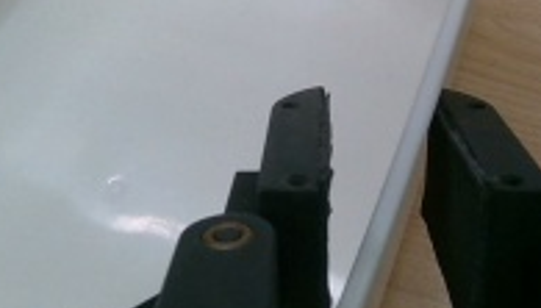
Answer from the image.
the bin seen at (18, 117) vs pixel (259, 231), which is further away

The bin seen at (18, 117)

Which is closer: pixel (90, 220), pixel (159, 20)?

Pixel (90, 220)

I'm wondering how far the bin seen at (18, 117) is from pixel (259, 231).

180 millimeters

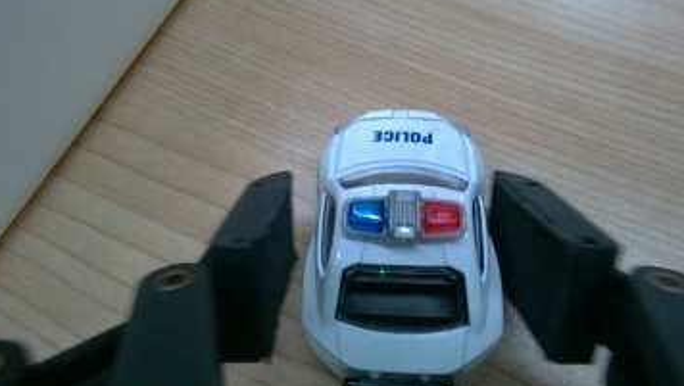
the white toy police car seen at (400, 258) vs pixel (120, 229), which is further away

Pixel (120, 229)

Which is closer: pixel (625, 323), pixel (145, 25)?

Pixel (625, 323)

I'm wondering how far the white toy police car seen at (400, 258) is from pixel (535, 33).

96 millimeters

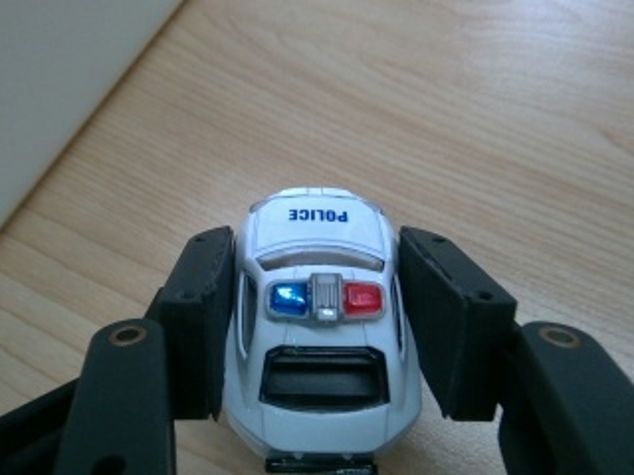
pixel (308, 109) vs the white toy police car seen at (317, 327), which is further away

Pixel (308, 109)

Which is closer: pixel (351, 379), pixel (587, 323)?

Pixel (351, 379)

I'm wondering how far pixel (587, 323) is from the white toy police car seen at (317, 327).

83 millimeters

